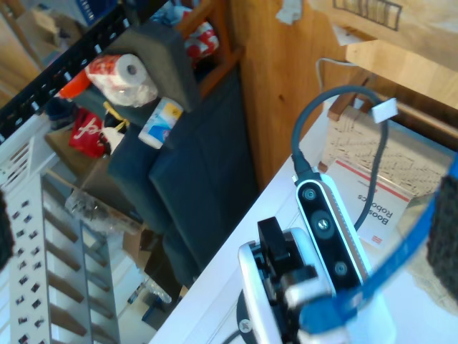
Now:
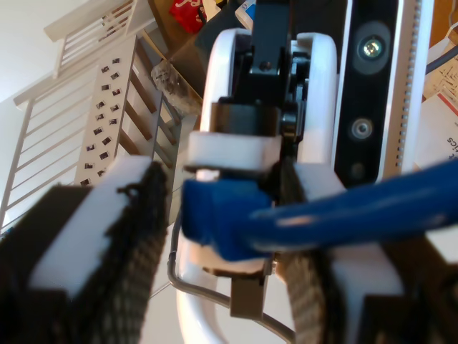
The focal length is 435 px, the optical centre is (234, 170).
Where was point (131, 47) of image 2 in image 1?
[37, 186]
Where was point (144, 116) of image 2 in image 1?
[67, 249]
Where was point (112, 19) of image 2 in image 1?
[12, 165]
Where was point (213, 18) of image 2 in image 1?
[118, 146]
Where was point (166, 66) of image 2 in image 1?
[79, 194]
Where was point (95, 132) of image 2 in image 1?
[20, 282]
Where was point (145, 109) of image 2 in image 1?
[66, 240]
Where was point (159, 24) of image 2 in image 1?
[61, 157]
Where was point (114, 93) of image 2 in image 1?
[31, 236]
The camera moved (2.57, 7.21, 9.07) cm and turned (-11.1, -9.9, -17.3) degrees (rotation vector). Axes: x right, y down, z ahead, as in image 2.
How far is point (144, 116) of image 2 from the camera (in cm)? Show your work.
Same point in image 1: (67, 249)
Lens distortion: small
Without the rotation = (67, 249) rotated by (11.1, 9.9, 17.3) degrees = (146, 124)
Disparity in y = 124 - 116 = 8 px, too small to triangulate
Depth by eye ≈ 502.3 cm
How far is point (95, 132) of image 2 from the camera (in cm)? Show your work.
Same point in image 1: (20, 282)
Lens distortion: small
Without the rotation = (20, 282) rotated by (11.1, 9.9, 17.3) degrees = (100, 140)
Disparity in y = 140 - 132 = 8 px, too small to triangulate
Depth by eye ≈ 418.9 cm
